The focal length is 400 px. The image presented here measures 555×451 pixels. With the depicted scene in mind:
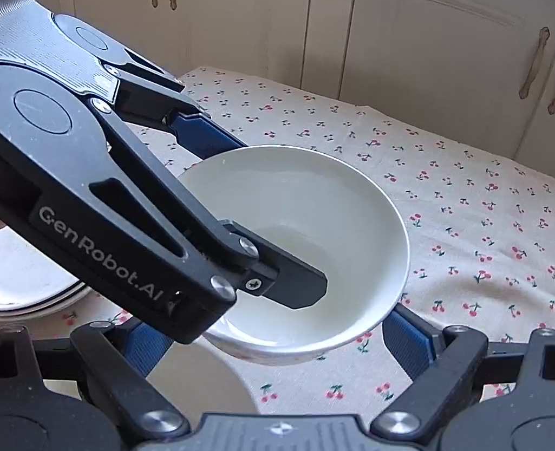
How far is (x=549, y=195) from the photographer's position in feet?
1.352

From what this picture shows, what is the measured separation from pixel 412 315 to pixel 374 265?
4.0cm

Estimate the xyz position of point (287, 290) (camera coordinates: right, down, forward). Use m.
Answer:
(0.003, 0.022, 0.135)

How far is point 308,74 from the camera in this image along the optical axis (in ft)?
2.596

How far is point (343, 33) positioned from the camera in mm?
697

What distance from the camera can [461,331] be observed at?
0.097 meters

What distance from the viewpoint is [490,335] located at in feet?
0.905

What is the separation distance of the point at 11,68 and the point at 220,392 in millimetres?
219

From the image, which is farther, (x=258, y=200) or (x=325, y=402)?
(x=325, y=402)

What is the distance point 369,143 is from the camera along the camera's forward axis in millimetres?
461

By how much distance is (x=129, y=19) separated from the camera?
2.957ft

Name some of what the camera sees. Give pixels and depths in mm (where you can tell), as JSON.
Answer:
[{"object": "plates", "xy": [8, 285], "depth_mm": 275}, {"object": "bowl", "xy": [295, 241]}]

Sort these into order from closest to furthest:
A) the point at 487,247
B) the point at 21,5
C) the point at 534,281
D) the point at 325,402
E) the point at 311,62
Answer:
the point at 21,5, the point at 325,402, the point at 534,281, the point at 487,247, the point at 311,62

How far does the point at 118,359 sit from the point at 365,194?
0.128 m

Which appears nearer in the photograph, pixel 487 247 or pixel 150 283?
pixel 150 283

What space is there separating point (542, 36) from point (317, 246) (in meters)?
0.628

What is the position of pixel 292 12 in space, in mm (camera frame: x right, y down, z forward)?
(29, -418, 715)

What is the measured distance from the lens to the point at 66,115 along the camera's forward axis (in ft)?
0.289
